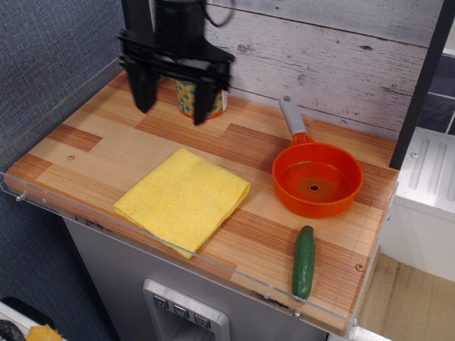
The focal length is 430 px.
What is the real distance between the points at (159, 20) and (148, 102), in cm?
8.6
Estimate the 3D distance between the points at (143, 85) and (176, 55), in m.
0.049
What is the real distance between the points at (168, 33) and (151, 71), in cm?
4.6
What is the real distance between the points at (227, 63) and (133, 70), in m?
0.083
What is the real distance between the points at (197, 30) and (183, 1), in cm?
4.5
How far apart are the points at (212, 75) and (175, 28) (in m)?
0.047
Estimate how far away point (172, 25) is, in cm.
33.2
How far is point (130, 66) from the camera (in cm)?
36.4
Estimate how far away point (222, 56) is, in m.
0.348
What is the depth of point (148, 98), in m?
0.397
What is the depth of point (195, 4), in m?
0.337
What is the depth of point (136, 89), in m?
0.378
